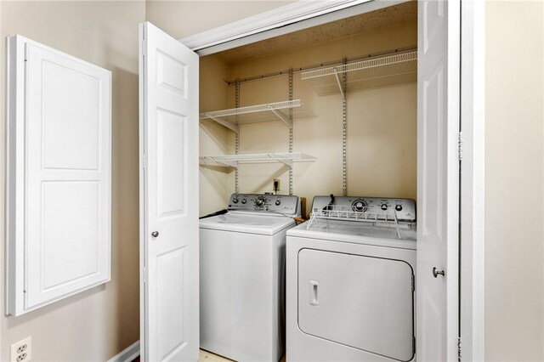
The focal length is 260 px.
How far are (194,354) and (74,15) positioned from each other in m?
2.13

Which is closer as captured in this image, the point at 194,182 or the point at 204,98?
the point at 194,182

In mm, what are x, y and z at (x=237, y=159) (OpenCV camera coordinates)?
(-283, -178, 2162)

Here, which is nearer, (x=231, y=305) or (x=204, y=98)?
(x=231, y=305)

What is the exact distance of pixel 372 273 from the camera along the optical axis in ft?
4.69

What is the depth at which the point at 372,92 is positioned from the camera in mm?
2176

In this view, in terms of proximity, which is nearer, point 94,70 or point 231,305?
point 94,70

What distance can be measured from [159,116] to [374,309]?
158 cm

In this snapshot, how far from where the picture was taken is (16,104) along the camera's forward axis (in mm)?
1148

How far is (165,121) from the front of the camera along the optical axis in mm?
1490

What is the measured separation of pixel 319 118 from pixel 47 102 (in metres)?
1.88

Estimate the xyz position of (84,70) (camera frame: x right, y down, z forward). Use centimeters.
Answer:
(-101, -59, 142)

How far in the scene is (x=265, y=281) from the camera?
1683mm

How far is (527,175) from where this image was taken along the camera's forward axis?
0.72 m

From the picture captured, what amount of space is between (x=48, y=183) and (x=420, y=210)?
1.71 metres

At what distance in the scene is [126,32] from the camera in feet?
5.61

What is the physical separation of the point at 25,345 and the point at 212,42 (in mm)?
1853

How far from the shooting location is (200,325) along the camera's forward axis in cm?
194

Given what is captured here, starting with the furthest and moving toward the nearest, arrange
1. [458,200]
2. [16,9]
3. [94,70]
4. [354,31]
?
1. [354,31]
2. [94,70]
3. [16,9]
4. [458,200]

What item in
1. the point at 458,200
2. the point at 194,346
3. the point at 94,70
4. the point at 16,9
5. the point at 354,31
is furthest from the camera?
the point at 354,31

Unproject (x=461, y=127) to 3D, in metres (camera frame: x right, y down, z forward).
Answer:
(0.53, -0.15, 0.74)

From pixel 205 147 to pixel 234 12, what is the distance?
117 cm

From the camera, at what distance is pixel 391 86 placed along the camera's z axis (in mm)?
2105
